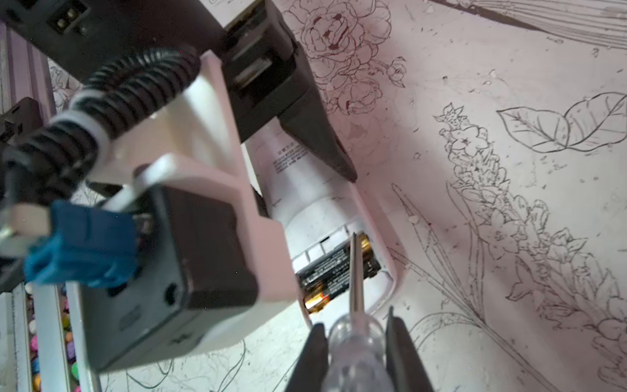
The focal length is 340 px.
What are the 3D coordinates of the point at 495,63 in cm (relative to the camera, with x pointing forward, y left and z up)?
(19.6, -11.7, 7.9)

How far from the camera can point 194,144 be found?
0.118 m

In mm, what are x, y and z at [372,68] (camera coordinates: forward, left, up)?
(234, -44, 87)

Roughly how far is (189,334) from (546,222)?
16.7cm

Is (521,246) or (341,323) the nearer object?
(341,323)

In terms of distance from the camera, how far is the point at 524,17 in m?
0.196

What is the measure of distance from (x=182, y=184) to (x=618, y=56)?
0.232 meters

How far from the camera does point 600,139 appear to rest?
0.528 ft

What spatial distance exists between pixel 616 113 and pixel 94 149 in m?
0.230

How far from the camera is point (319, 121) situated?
0.157 m

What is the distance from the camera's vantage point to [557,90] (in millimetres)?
176

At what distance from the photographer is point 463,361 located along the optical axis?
166 mm

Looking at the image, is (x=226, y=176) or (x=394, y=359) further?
(x=226, y=176)

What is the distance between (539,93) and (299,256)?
0.549 feet

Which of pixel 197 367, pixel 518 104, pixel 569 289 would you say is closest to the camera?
pixel 569 289

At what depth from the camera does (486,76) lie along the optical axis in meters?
0.196

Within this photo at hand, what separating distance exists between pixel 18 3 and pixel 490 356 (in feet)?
0.737

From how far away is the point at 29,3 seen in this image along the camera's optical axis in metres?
0.116

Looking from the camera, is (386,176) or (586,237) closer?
(586,237)

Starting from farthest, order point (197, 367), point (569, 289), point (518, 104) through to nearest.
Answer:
point (197, 367)
point (518, 104)
point (569, 289)

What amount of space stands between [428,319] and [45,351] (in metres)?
0.272

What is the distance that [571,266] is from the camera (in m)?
0.155

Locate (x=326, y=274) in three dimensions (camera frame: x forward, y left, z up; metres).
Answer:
(0.194, -0.008, -0.039)
